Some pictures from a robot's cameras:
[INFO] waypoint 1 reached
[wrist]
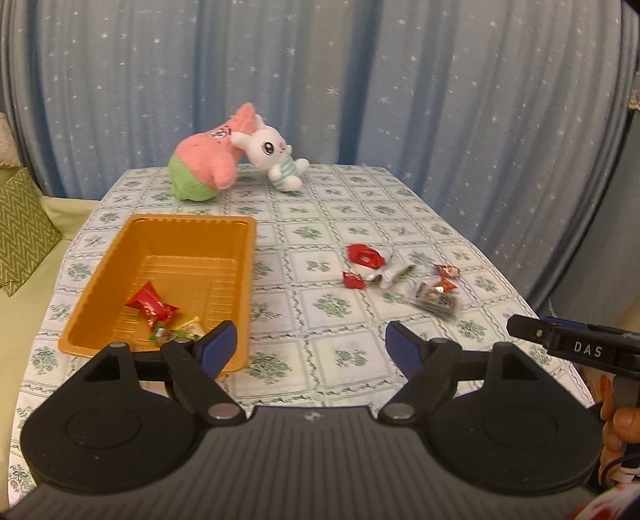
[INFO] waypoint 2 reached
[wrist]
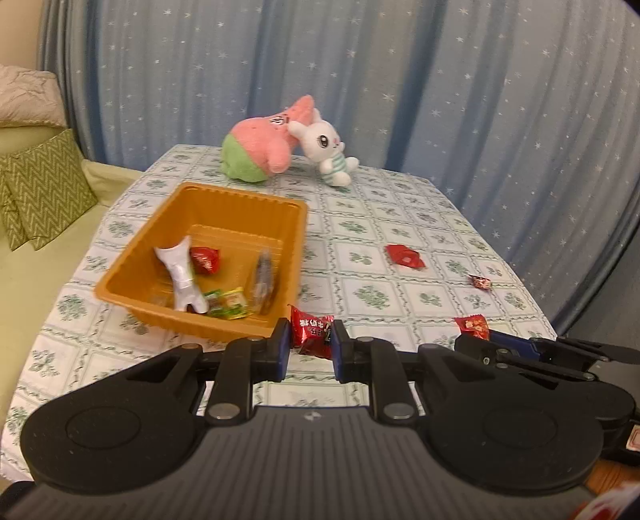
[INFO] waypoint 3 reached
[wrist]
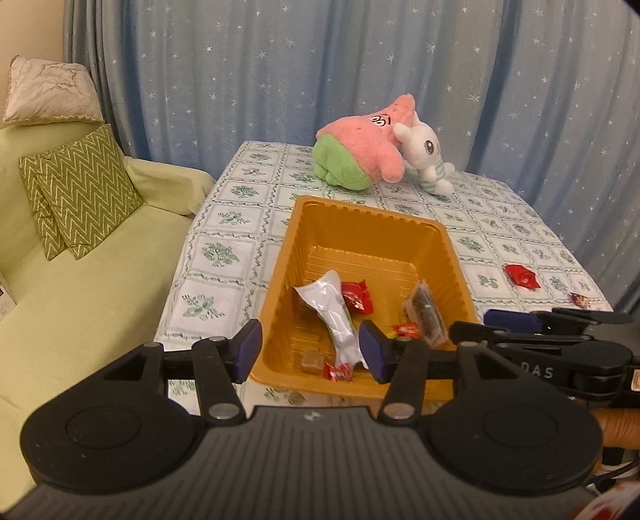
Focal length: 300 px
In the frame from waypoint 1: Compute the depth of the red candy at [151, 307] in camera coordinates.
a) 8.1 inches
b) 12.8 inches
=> b
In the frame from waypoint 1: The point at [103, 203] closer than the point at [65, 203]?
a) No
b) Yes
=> b
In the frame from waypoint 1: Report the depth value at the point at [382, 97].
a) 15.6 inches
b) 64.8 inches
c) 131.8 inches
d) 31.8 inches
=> d
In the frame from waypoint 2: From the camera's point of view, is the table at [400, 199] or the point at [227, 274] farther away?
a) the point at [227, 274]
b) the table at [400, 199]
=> b
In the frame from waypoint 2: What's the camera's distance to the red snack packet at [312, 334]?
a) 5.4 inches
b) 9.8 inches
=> a
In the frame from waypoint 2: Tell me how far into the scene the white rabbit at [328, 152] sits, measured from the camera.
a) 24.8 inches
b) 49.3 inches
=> a
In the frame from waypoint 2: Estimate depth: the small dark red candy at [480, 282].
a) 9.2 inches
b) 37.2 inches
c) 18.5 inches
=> c
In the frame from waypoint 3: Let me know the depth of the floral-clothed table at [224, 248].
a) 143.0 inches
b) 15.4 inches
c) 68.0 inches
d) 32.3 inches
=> b
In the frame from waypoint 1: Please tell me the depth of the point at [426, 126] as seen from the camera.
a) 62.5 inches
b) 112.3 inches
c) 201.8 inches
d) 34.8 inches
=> d
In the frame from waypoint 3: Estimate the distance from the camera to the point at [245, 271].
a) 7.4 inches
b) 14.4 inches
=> b
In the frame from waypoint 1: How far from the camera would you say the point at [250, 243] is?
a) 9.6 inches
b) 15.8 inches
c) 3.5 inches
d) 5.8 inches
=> b
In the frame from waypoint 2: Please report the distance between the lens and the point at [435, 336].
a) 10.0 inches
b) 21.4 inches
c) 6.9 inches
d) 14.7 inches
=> d
